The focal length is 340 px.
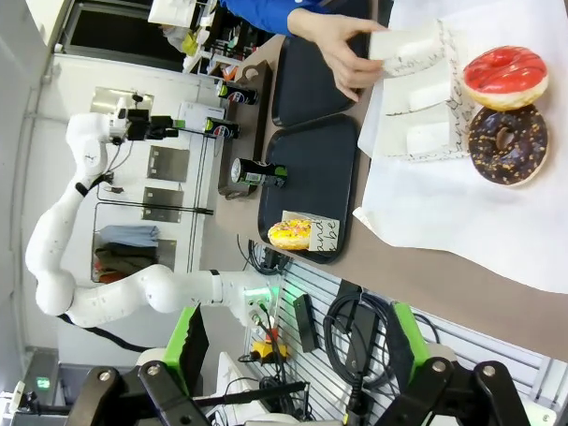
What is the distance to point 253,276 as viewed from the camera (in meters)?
1.069

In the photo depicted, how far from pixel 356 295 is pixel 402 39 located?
0.507 meters

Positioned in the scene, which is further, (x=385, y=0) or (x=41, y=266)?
(x=41, y=266)

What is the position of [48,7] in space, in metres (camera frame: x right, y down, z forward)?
(-3.113, -2.718, 3.063)

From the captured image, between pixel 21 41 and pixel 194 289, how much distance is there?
3.663 m

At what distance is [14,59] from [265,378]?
3.859 meters

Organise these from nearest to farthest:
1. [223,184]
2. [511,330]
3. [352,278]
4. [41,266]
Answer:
[511,330], [352,278], [41,266], [223,184]

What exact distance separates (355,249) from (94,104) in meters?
4.482

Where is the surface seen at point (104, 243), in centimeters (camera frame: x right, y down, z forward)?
(-235.7, 40.0, 400.8)

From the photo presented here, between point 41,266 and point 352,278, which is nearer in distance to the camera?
point 352,278

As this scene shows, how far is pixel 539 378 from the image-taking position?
0.306 meters

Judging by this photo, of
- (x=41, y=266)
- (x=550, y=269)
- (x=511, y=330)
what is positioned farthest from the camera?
(x=41, y=266)

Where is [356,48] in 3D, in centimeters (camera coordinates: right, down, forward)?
(12.8, -29.2, 54.3)

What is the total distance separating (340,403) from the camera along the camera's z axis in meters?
0.716

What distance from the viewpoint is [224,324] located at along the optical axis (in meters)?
2.613

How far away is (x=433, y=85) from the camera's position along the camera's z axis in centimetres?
36.3

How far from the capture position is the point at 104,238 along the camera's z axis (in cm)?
400.1

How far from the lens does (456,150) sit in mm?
325

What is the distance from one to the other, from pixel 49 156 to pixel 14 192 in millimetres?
677

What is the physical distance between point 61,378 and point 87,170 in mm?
4457

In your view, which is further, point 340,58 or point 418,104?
point 340,58

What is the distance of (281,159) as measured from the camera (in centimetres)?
76.9

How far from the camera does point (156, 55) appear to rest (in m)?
4.193
